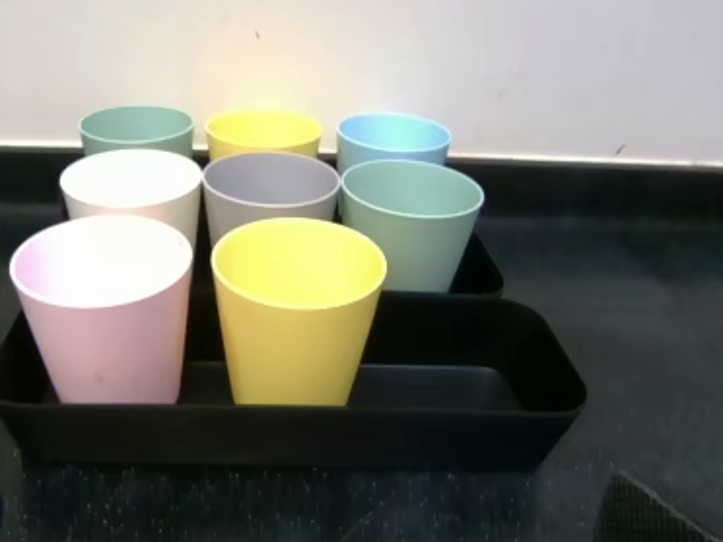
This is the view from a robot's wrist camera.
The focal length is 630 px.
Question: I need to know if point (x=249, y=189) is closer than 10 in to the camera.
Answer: No.

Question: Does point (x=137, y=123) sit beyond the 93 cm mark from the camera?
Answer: No.

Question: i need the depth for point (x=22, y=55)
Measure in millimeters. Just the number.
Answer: 441

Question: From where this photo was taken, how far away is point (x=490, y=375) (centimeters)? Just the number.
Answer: 35.0

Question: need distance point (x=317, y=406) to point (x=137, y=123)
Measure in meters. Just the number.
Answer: 0.264

